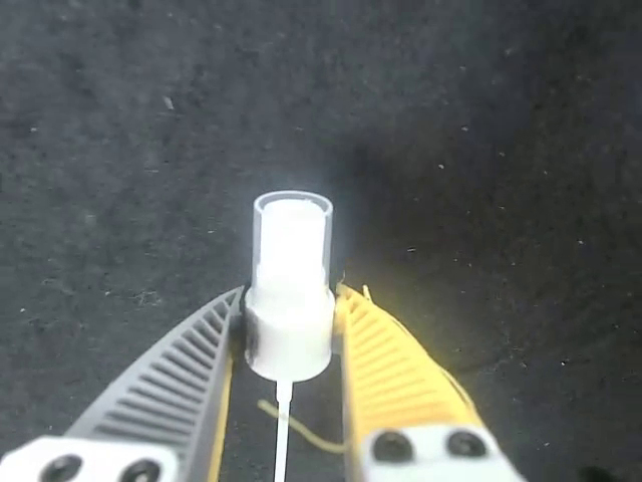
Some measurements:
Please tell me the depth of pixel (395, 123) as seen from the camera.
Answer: 138 millimetres.
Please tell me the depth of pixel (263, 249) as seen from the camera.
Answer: 113 millimetres.
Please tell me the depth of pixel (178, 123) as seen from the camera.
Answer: 136 millimetres.
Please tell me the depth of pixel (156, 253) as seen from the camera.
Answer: 157 millimetres.
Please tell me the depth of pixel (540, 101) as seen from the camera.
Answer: 137 millimetres.
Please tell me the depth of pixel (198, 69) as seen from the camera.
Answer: 129 millimetres.
